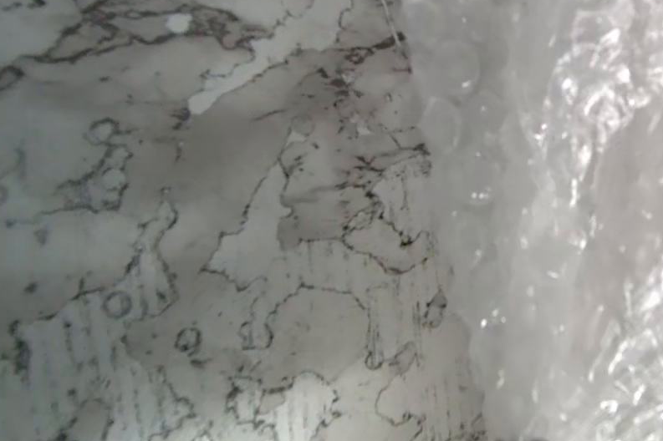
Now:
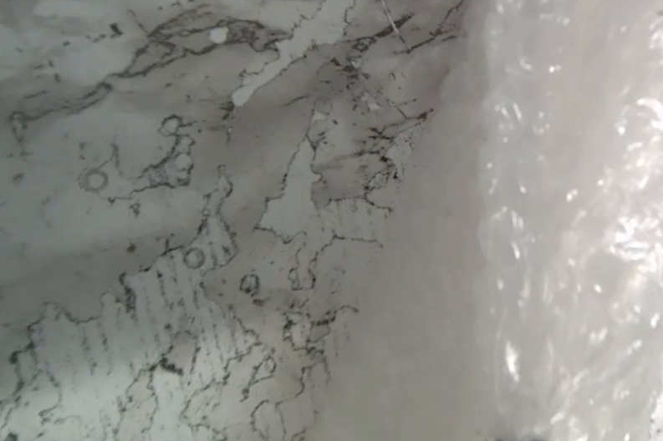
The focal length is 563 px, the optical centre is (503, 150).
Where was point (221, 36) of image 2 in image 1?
[181, 24]
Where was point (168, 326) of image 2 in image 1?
[72, 392]
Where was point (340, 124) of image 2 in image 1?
[322, 148]
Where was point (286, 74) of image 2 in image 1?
[260, 81]
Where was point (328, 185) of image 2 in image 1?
[300, 221]
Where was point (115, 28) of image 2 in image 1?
out of view
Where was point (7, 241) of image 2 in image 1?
out of view
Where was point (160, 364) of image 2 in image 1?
out of view
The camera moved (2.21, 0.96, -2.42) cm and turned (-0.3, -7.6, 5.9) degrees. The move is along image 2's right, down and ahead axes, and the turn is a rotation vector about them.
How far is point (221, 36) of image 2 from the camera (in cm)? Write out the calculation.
Same point in image 1: (181, 24)
Lens distortion: small, but non-square pixels can throw off triangulation
Depth ≈ 15.4 cm
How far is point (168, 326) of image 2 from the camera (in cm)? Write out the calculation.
Same point in image 1: (72, 392)
Lens distortion: small, but non-square pixels can throw off triangulation
Depth ≈ 14.8 cm
